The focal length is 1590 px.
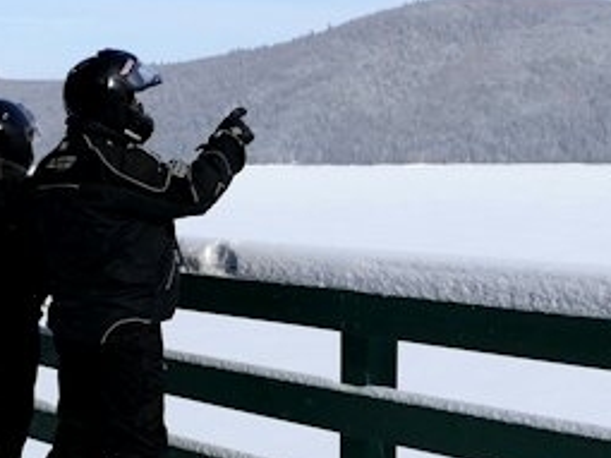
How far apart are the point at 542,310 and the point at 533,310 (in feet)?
0.14

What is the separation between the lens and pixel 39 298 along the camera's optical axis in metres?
5.97

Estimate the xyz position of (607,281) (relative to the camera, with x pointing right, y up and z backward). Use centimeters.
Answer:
(81, -14, -433)

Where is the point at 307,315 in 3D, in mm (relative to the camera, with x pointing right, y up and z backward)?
(6, -288, -5306)

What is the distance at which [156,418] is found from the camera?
16.6ft

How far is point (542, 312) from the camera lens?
14.8ft

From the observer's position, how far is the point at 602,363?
4.40 meters

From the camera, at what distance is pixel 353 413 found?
5.11m

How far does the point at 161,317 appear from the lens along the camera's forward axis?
5.08 m

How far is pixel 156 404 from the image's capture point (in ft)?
16.6

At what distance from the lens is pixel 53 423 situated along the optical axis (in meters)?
6.90

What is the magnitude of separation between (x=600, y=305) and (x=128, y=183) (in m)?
1.50

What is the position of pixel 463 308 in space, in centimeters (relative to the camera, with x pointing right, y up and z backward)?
(47, -24, -477)

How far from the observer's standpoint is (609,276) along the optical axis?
4.36m
